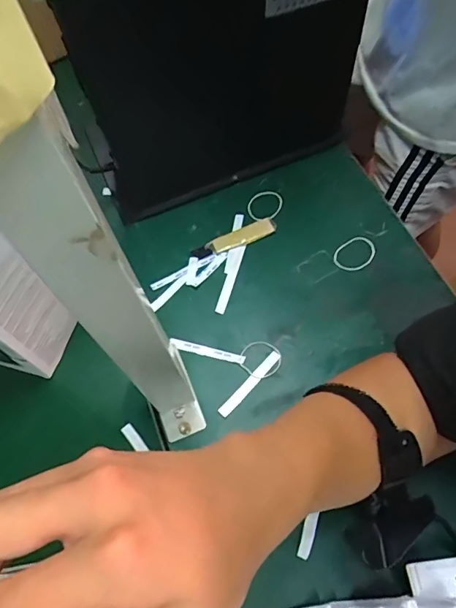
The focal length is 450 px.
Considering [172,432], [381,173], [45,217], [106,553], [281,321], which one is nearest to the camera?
[106,553]

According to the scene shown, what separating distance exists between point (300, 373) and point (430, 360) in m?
0.16

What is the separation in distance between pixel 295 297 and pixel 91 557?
1.301ft

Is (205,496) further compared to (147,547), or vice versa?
(205,496)

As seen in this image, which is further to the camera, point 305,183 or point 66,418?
point 305,183

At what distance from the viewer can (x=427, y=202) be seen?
2.406 feet

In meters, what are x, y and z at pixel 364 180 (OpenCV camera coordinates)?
(0.176, -0.159, 0.585)

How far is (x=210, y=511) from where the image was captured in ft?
0.63

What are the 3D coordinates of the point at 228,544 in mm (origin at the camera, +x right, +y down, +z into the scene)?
(0, 100, 189)

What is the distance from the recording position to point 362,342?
1.607 feet

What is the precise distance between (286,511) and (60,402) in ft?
1.14

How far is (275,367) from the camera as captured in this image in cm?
47.7

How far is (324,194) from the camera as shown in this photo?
578 mm

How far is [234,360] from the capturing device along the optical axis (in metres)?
0.49

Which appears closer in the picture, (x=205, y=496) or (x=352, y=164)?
(x=205, y=496)

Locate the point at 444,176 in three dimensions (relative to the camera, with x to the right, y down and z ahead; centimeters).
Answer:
(32.5, -19.1, 68.1)

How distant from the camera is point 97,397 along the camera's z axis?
0.50 m

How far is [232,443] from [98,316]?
10.4 cm

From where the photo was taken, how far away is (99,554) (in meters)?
0.16

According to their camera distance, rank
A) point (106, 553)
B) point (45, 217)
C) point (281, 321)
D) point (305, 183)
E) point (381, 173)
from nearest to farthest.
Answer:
point (106, 553) < point (45, 217) < point (281, 321) < point (305, 183) < point (381, 173)

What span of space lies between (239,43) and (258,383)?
376 millimetres

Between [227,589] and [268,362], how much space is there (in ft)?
1.00

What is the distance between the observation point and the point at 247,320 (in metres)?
0.51
